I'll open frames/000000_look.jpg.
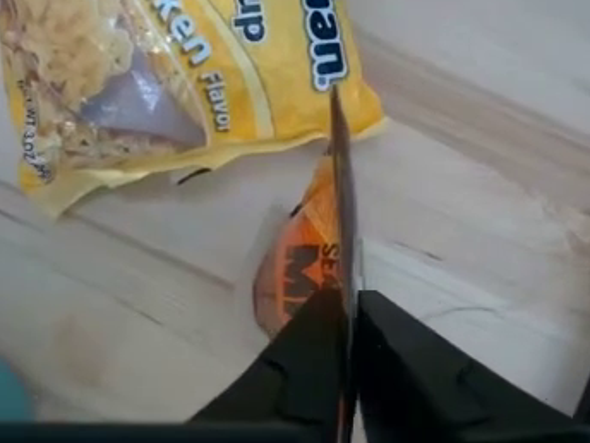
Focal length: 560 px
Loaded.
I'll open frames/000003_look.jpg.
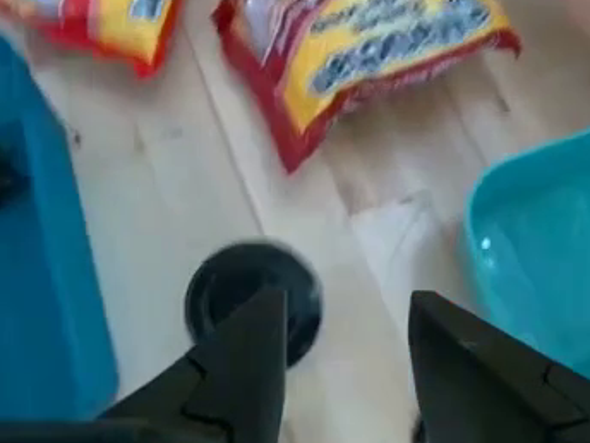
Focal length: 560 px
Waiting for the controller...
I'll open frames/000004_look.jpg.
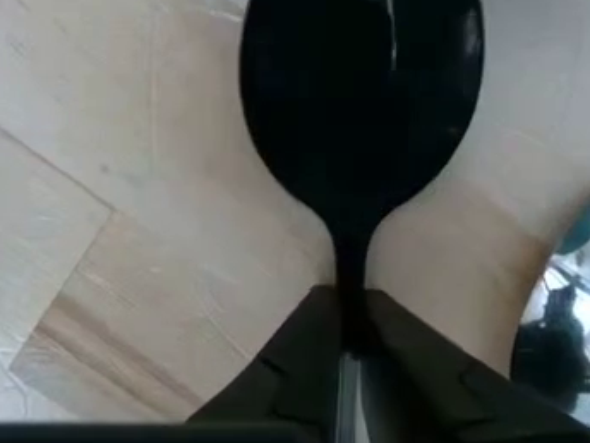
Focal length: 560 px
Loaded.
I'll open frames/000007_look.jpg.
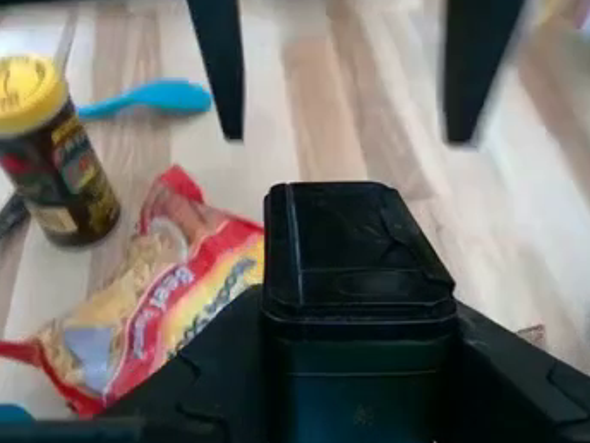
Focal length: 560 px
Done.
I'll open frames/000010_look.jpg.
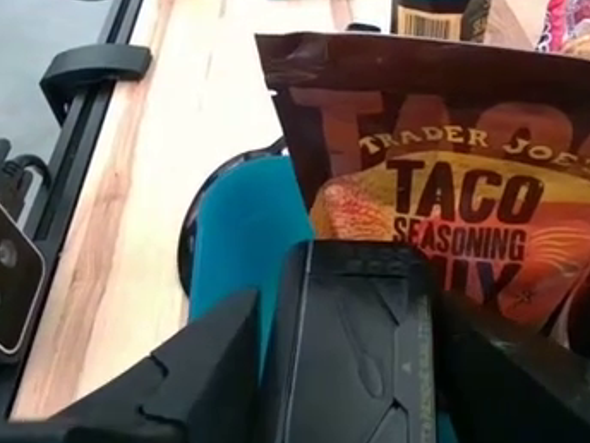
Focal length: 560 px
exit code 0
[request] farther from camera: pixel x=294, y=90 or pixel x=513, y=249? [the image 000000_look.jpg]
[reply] Pixel x=513, y=249
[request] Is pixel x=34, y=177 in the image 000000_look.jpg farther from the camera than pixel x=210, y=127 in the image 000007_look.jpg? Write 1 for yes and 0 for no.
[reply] 0
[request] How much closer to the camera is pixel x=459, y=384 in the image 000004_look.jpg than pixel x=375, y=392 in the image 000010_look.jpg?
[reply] 20 mm
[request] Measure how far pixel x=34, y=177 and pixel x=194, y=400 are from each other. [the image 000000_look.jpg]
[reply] Approx. 92 mm
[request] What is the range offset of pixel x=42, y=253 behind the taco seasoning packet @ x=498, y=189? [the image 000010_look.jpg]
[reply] Approx. 118 mm
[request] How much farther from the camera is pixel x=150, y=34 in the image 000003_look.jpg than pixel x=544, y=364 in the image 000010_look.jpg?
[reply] 217 mm
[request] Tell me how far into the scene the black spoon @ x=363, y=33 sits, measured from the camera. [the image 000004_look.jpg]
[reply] Approx. 88 mm
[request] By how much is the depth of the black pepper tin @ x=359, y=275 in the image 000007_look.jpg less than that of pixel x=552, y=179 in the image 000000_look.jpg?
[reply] 123 mm
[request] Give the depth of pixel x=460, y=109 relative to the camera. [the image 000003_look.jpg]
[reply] Approx. 302 mm
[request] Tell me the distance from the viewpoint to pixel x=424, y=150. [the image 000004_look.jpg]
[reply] Approx. 93 mm
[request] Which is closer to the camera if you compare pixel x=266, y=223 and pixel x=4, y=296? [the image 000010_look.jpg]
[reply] Pixel x=266, y=223
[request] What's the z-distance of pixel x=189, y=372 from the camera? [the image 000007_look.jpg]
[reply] Approx. 70 mm
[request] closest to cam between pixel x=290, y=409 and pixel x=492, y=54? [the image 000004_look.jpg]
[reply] Pixel x=290, y=409
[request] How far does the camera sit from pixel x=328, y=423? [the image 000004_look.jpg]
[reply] Approx. 60 mm
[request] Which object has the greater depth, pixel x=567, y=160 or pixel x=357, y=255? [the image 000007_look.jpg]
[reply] Pixel x=567, y=160
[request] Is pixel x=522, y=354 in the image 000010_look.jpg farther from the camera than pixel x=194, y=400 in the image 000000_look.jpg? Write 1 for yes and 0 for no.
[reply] 0
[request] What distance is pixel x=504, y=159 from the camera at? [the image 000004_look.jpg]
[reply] Approx. 96 mm
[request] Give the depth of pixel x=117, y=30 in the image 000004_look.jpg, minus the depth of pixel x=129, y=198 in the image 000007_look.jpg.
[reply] -277 mm
